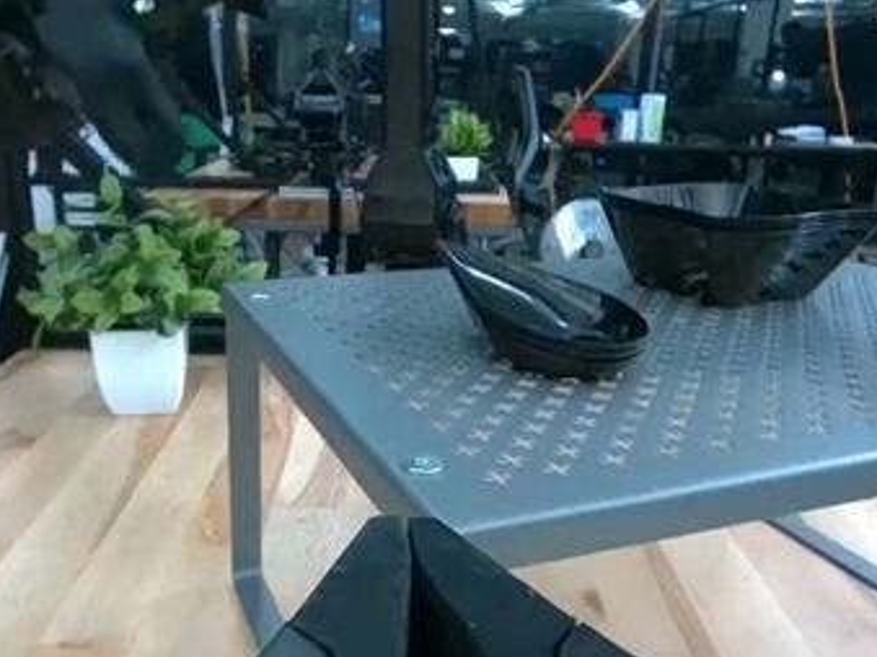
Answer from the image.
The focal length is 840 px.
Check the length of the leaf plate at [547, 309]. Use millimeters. Estimated 61 mm.
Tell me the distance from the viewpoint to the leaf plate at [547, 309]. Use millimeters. The camera is 263 mm from the leaf plate at [547, 309].
